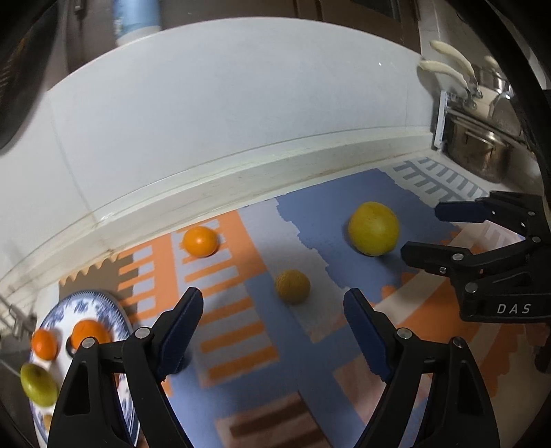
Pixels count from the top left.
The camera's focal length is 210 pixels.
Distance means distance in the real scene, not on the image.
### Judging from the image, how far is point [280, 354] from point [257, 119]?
25.5 cm

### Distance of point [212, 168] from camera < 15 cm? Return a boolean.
false

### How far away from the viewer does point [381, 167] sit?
31.5 cm

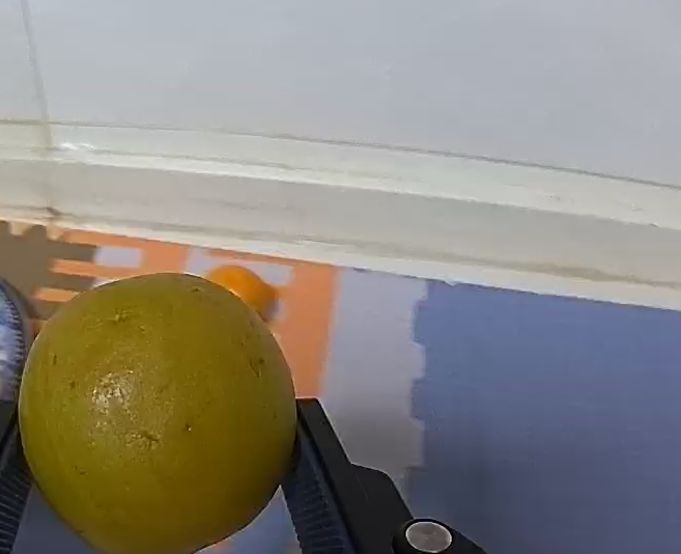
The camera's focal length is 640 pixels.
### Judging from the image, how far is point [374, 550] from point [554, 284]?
32.4 cm

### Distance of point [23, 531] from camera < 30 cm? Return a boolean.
true

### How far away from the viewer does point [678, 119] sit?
33.7 cm

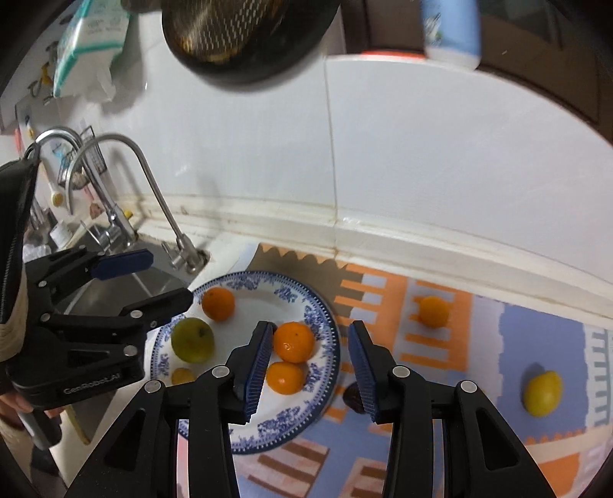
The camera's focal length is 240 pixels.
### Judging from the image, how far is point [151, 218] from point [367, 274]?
51.6 cm

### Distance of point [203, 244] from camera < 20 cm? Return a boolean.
false

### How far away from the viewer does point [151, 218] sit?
48.2 cm

